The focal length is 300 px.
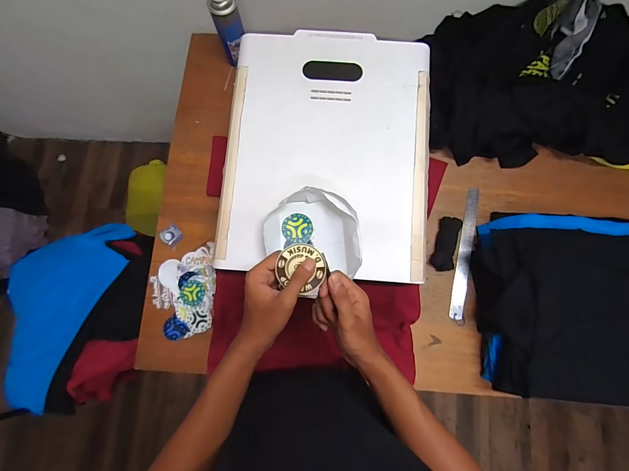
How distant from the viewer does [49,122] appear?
1562 mm

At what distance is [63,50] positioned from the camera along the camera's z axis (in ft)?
4.473

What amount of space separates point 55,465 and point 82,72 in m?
1.853

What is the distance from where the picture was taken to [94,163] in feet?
5.310

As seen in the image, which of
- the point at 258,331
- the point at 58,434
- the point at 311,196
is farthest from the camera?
the point at 58,434

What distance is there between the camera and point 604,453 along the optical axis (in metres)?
1.334

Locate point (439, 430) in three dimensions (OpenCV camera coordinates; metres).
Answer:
(0.156, 0.243, 0.368)

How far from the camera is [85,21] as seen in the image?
52.50 inches

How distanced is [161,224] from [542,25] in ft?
3.257

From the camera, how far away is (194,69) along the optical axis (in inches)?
31.84

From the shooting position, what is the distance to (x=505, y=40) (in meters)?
0.667

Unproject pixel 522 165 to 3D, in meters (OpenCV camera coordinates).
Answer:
(0.528, -0.178, 0.749)

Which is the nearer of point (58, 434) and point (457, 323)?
point (457, 323)

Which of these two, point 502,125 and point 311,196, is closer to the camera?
point 311,196

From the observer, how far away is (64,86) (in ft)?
4.834

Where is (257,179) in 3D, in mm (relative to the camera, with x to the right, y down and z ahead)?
(-111, -110, 578)

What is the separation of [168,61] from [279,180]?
145.2 cm

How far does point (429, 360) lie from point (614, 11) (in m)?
0.907

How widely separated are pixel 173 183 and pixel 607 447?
6.894 ft

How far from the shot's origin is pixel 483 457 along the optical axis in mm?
1327

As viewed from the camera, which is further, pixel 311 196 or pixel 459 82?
pixel 459 82

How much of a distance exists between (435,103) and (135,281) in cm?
96.6

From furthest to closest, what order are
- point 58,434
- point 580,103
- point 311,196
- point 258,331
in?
point 58,434
point 580,103
point 311,196
point 258,331
